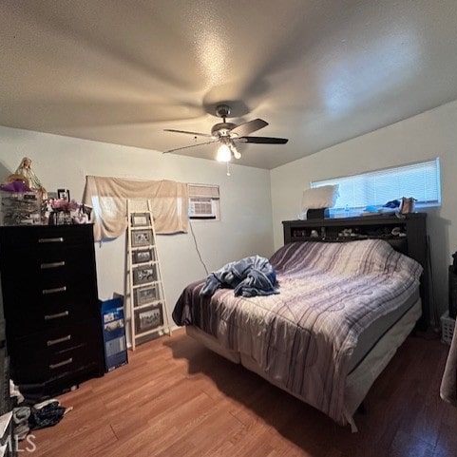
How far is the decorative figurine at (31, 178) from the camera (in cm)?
214.3
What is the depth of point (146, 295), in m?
3.020
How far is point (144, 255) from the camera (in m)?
3.029
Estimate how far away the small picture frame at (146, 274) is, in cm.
302.9
